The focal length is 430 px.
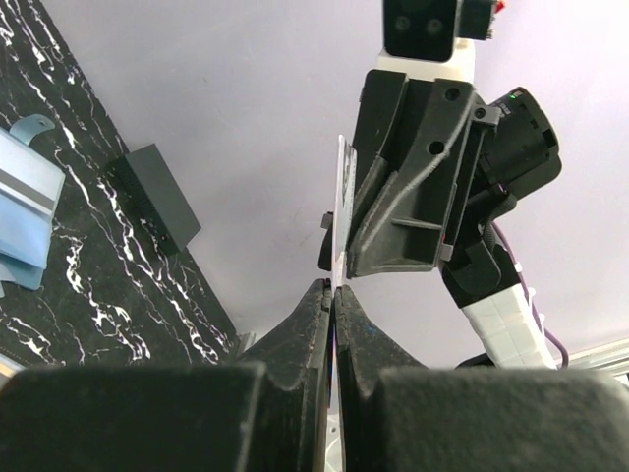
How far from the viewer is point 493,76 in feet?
1.950

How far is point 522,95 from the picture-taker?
11.20 inches

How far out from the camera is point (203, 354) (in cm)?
64.1

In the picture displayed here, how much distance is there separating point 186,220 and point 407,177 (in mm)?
569

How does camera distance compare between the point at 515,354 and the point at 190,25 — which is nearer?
the point at 515,354

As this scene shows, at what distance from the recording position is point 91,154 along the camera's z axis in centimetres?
58.2

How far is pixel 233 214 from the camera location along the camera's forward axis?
745 mm

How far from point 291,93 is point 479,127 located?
1.575 feet

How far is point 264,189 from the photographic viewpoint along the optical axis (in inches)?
28.50

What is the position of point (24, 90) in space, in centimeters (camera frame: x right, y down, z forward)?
(-33.5, -16.8, 50.7)

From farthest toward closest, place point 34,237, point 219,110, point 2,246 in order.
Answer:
point 219,110, point 34,237, point 2,246

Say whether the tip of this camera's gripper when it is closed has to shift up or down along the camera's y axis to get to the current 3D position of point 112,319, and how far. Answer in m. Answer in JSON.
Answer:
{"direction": "down", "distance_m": 0.078}

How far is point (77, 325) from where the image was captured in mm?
458

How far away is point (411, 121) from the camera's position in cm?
22.4

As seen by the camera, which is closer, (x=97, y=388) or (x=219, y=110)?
(x=97, y=388)

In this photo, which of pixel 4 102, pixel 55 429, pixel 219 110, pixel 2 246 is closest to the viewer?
pixel 55 429

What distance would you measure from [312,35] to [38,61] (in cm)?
35.9

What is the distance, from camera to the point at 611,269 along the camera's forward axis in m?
0.713

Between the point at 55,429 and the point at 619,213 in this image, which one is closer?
the point at 55,429

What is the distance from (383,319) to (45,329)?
1.850ft

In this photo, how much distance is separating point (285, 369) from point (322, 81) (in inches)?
24.98

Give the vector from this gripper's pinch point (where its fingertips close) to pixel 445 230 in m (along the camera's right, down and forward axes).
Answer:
(0.061, -0.022, 0.065)

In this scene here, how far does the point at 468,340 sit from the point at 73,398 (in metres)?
0.877

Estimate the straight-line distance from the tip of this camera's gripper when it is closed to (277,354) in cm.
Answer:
6.7

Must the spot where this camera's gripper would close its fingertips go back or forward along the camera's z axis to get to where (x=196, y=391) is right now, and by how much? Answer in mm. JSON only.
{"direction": "back", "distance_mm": 116}

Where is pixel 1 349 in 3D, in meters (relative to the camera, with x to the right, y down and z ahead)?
(-0.263, 0.096, 0.369)

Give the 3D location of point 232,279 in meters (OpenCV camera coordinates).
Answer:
(-0.150, 0.081, 0.795)
